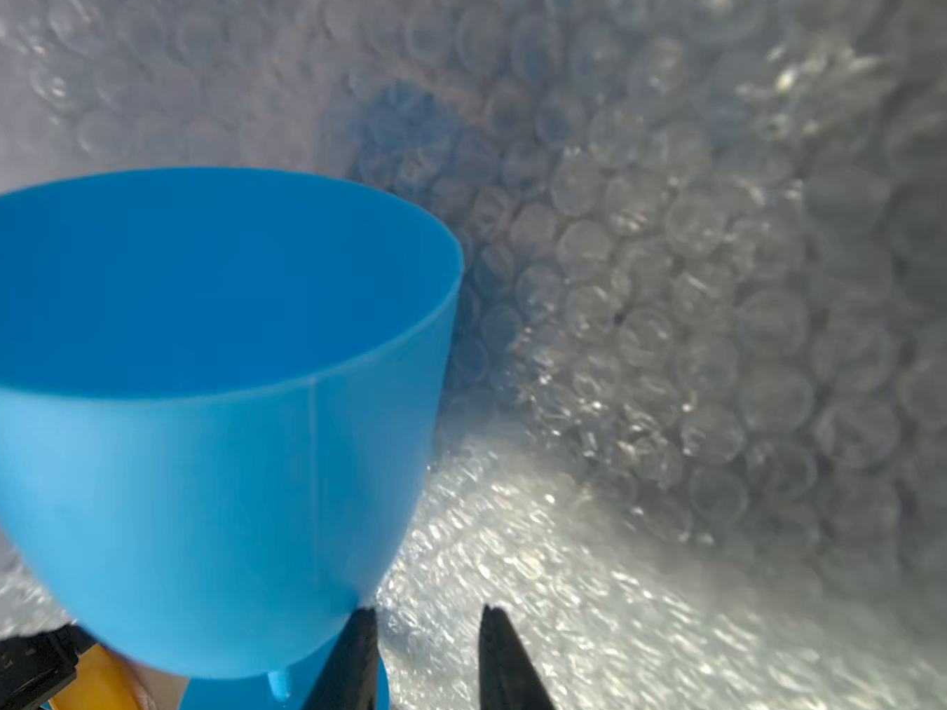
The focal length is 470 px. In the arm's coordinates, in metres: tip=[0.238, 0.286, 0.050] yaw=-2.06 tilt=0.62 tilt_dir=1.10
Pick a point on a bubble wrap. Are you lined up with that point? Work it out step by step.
Bubble wrap: pixel (753, 174)
Spot straight below the gripper: (515, 517)
Offset right in the image ~ 0.031 m
Offset up in the image ~ 0.081 m
Image right, in the arm's axes = (cos(yaw), sin(yaw)) = (cos(-2.06), sin(-2.06)) = (-0.470, -0.883)
Image up, in the arm's axes = (-sin(yaw), cos(yaw)) = (0.883, -0.470)
Move = offset right * image right + offset up * image up = 0.031 * (-0.470, -0.883) + 0.081 * (0.883, -0.470) = (0.057, -0.065) m
Goal = tip + move = (0.238, 0.286) + (0.057, -0.065) = (0.295, 0.221) m
Distance to move = sqrt(0.057**2 + (-0.065)**2) = 0.086 m
Lined up (within 0.02 m)? 0.086 >= 0.02, so no
